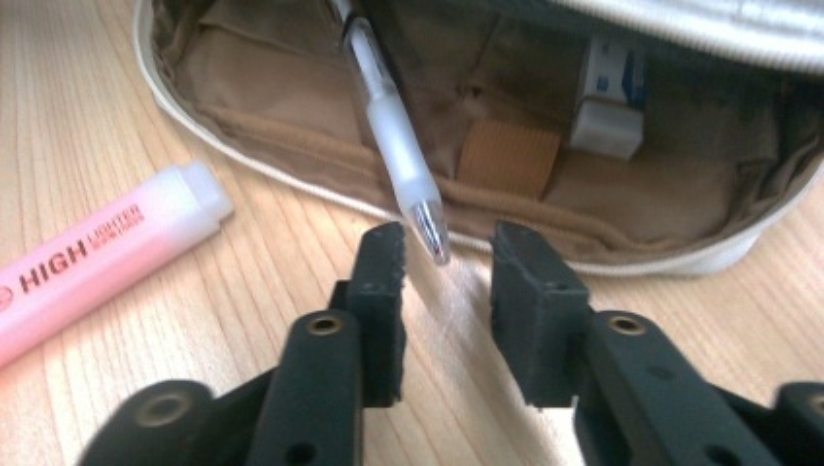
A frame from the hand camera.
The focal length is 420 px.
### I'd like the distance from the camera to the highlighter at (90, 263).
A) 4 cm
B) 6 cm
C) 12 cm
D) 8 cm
C) 12 cm

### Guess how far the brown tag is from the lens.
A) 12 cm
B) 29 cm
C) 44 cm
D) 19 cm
A) 12 cm

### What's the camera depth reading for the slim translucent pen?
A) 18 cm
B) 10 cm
B) 10 cm

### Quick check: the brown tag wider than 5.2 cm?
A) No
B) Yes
A) No

